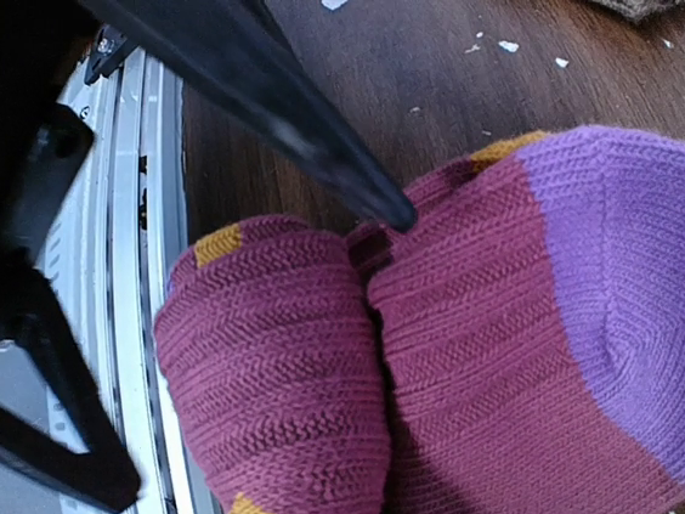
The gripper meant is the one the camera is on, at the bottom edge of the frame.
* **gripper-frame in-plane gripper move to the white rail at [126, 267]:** 7.9 cm to the left, then 2.7 cm up.
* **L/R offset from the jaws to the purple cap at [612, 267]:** 5.3 cm to the right.
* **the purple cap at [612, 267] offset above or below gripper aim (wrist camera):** 6.7 cm up.
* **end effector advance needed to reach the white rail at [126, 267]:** 9.9 cm.
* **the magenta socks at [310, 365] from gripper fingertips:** 4.7 cm.
